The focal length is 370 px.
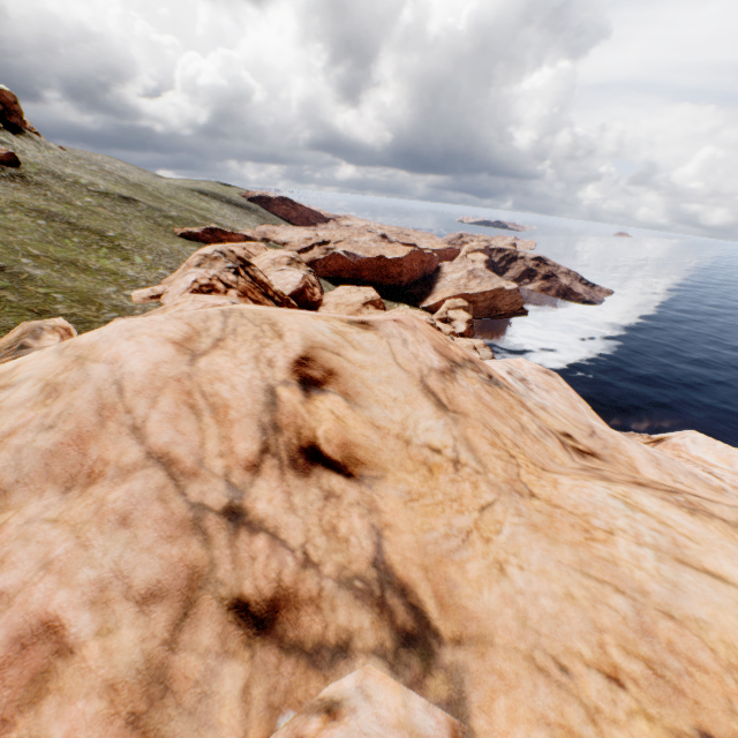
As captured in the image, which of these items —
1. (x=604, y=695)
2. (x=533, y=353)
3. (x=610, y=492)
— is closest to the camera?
(x=604, y=695)

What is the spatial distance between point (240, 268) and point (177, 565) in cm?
4579

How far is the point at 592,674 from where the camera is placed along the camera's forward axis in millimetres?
3332

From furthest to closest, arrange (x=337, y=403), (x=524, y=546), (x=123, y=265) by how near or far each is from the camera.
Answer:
(x=123, y=265), (x=337, y=403), (x=524, y=546)

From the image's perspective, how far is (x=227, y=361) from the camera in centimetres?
537

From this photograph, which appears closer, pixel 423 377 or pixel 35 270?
pixel 423 377

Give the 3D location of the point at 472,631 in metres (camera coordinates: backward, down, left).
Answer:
(-3.37, 2.40, -0.94)

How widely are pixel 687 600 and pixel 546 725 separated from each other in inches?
109

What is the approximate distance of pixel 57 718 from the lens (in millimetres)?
2340

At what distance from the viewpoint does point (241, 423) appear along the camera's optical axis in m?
4.61

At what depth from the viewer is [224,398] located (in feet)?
15.8

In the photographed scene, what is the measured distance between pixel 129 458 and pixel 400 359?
16.1 ft

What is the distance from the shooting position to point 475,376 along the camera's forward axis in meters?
9.07

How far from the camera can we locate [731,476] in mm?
13516

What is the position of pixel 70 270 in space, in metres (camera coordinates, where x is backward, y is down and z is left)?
(-37.97, -10.14, 30.67)

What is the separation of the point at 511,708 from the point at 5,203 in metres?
67.6

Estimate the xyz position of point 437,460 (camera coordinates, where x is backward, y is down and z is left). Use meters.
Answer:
(-5.51, 1.37, -1.02)

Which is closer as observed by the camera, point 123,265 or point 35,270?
point 35,270

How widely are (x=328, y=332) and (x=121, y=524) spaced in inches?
180

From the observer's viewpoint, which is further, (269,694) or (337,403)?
(337,403)

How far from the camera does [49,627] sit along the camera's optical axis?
8.75ft

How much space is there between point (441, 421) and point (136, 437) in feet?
14.5

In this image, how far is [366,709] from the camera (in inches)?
98.5
